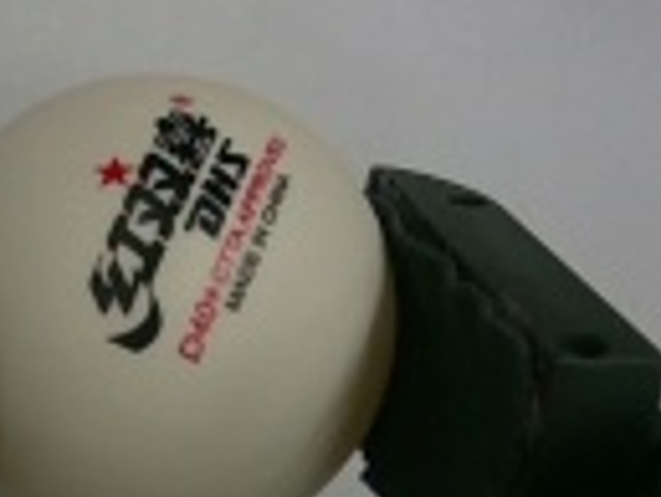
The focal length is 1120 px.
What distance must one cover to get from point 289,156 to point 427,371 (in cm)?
1.9

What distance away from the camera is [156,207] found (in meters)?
0.073

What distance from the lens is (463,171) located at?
0.154m

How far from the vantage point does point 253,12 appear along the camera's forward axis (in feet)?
0.492

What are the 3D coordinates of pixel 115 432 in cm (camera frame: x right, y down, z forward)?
(-1.4, 1.2, 7.1)

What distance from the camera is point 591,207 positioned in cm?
15.8

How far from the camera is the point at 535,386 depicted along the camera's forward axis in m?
0.072

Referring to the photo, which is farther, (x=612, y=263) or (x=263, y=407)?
(x=612, y=263)

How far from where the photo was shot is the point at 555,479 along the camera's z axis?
73mm

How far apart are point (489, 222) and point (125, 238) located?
0.031m

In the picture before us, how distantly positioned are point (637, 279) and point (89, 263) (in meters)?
0.102

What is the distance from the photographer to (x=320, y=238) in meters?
0.078

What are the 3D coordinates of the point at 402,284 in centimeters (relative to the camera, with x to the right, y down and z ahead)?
(0.5, 0.3, 8.8)

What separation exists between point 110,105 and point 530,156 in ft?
0.292

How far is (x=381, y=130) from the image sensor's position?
0.152 metres

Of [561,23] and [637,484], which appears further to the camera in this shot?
[561,23]

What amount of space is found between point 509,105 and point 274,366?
92mm

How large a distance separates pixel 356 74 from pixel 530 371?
3.40 inches

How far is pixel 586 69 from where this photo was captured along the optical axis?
0.536 feet

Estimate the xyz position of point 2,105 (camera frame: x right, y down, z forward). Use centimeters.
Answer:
(-4.1, -1.8, 13.6)
